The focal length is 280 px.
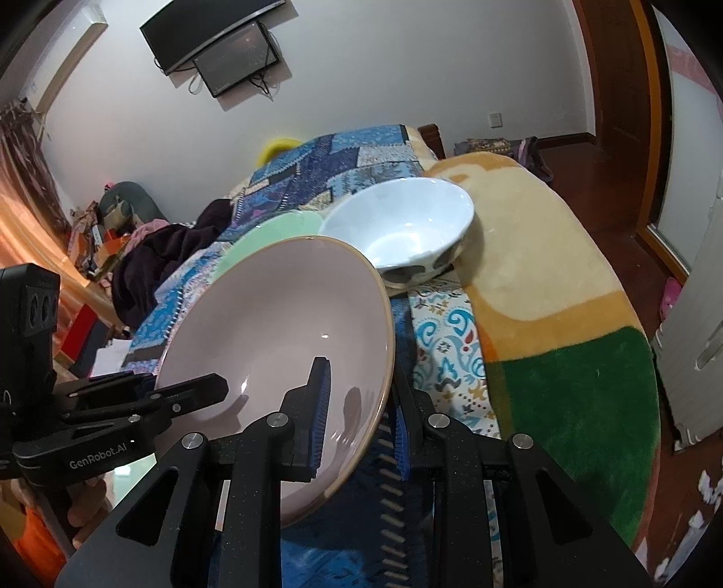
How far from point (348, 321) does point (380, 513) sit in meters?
0.11

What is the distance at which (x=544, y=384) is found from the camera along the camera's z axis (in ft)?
0.41

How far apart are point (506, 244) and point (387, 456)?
0.17 m

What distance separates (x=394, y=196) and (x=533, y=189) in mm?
141

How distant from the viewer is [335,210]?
266mm

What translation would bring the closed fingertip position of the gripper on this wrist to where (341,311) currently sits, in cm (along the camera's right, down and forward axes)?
(-0.7, -3.1, 1.7)

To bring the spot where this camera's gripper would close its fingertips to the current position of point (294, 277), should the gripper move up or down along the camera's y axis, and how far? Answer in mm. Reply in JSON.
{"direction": "up", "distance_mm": 50}

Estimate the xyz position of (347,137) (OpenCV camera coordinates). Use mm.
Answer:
(-16, -423, 636)

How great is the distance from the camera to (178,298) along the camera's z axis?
1.334 ft

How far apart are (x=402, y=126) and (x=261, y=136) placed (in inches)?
36.09

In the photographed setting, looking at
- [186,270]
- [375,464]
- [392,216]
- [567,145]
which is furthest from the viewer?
[567,145]

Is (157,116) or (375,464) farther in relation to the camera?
(157,116)

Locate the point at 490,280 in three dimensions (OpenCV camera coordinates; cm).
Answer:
(10.0, -1.5, 18.8)

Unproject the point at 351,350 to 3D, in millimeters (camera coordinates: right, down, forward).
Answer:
(-1, 25, 138)

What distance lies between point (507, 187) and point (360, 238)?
154 millimetres

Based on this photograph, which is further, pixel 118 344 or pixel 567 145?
pixel 567 145

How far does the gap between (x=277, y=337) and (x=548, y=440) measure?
16.9cm

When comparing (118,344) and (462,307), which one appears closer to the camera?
(462,307)

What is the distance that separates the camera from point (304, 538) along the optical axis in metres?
0.12

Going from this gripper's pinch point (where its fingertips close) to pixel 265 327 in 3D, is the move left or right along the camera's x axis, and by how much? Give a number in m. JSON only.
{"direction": "left", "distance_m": 0.057}

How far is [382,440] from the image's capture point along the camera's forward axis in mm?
150

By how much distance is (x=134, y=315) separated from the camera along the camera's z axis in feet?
2.43

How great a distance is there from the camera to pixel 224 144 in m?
1.20

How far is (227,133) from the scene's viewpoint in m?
1.16

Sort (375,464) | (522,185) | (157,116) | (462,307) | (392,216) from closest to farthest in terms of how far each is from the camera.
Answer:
1. (375,464)
2. (462,307)
3. (522,185)
4. (392,216)
5. (157,116)

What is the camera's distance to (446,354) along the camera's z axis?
15.3 centimetres

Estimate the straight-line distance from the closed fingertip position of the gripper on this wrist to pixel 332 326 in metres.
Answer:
0.03
